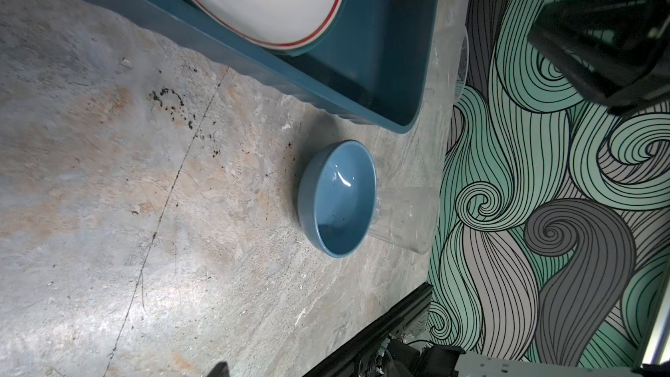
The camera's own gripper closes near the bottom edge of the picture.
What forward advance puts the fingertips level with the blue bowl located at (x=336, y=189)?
24 centimeters more.
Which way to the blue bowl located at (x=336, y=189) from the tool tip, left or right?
Right!
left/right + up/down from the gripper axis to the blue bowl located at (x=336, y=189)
Go 4 centimeters to the right and 3 centimeters down.
